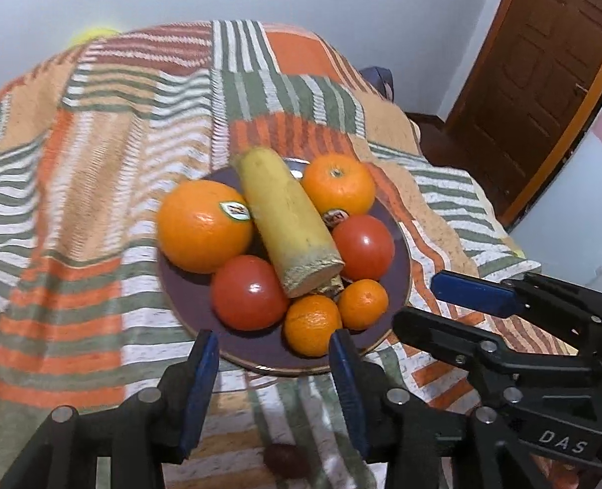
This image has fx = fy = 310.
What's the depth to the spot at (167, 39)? 381 millimetres
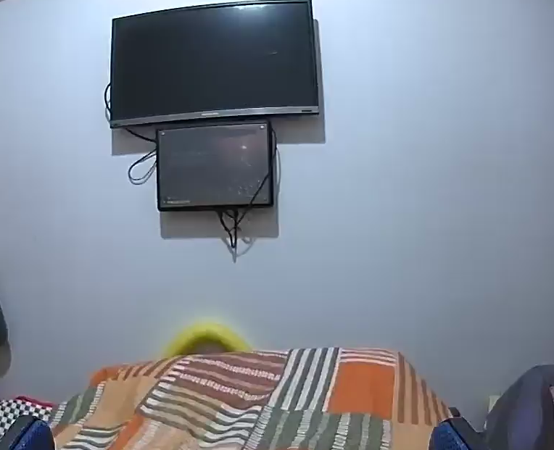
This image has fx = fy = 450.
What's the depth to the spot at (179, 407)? 682 millimetres
